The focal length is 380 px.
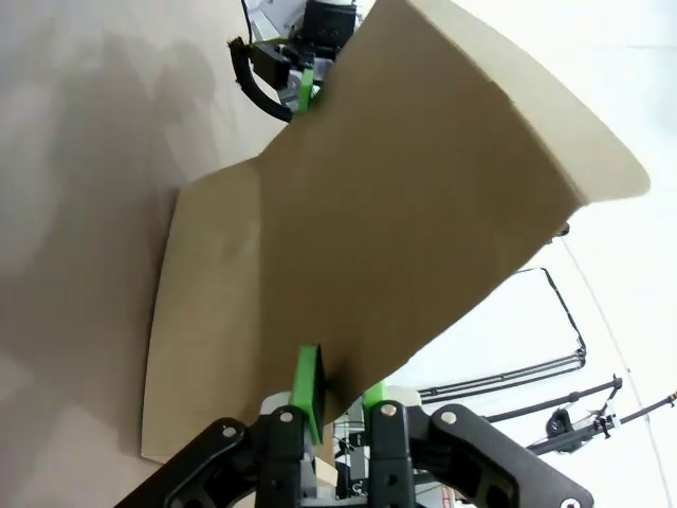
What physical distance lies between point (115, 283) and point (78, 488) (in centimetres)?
13.4

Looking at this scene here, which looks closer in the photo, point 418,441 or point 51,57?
point 418,441

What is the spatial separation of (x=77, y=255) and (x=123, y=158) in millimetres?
94

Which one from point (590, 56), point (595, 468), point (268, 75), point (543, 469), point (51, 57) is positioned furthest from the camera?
point (590, 56)

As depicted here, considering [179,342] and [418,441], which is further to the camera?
[179,342]

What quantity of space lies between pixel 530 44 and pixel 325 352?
171.21 inches

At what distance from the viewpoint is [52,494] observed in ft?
0.41

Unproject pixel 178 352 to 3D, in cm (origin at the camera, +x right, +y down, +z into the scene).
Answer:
(-10.2, 5.9, 22.2)

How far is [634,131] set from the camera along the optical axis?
11.231 feet

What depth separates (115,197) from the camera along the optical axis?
237 millimetres

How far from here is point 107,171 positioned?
9.10 inches

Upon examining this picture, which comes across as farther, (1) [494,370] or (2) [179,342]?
(1) [494,370]

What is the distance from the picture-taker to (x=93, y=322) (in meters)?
0.20

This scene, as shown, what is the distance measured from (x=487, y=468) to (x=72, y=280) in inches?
8.78

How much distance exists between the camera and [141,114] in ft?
0.91

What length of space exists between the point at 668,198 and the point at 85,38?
4456 mm

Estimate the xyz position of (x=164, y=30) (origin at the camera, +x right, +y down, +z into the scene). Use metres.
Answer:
(-0.185, -0.241, 0.323)

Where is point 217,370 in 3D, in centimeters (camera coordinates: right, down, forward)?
(-7.0, 6.4, 20.4)

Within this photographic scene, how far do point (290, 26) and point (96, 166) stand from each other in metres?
0.24

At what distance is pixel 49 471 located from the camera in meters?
0.13

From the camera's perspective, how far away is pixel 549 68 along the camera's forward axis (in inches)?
132.72

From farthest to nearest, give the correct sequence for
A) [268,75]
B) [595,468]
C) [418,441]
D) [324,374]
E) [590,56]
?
[590,56] > [595,468] > [268,75] > [324,374] > [418,441]

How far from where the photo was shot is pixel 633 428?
6.458 ft
